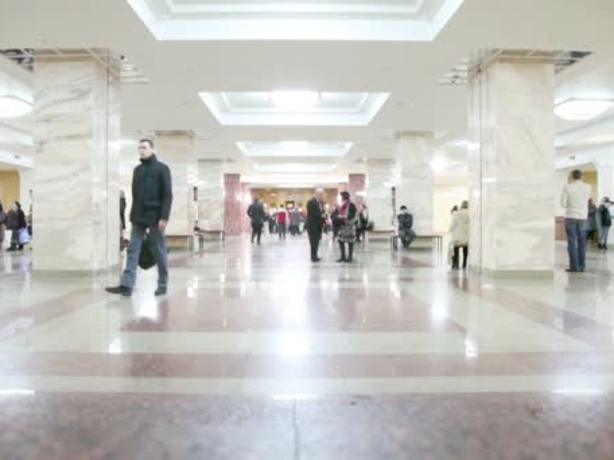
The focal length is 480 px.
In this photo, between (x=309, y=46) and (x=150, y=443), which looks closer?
(x=150, y=443)

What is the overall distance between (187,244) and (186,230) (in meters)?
0.61

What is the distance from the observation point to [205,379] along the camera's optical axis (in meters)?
2.82

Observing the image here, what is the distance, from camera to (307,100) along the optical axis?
13.8 meters

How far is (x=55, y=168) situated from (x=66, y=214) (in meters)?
0.80

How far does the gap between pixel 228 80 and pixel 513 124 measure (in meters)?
5.44

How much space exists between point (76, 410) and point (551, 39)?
7994mm

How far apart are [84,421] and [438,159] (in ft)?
79.7

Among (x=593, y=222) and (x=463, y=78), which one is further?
(x=593, y=222)

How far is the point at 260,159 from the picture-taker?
2434cm

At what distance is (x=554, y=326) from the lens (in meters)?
4.38

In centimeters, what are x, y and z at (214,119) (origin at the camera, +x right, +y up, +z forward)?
(-265, 318, 1365)

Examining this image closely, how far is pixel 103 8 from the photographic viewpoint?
6.27 metres

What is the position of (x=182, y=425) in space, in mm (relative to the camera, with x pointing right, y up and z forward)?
(-569, -893, 2168)

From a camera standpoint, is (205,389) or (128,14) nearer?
(205,389)

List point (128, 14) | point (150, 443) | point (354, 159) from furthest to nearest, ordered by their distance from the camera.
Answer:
point (354, 159)
point (128, 14)
point (150, 443)

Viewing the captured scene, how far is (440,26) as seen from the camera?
278 inches

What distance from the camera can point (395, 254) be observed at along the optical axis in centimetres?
1339

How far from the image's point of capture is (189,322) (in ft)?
14.5

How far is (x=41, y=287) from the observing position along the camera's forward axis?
6652 mm

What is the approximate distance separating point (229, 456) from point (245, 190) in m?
37.5

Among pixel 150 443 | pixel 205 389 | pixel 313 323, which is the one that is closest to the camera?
pixel 150 443

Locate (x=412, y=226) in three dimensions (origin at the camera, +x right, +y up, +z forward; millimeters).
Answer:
(3513, 114, 16049)
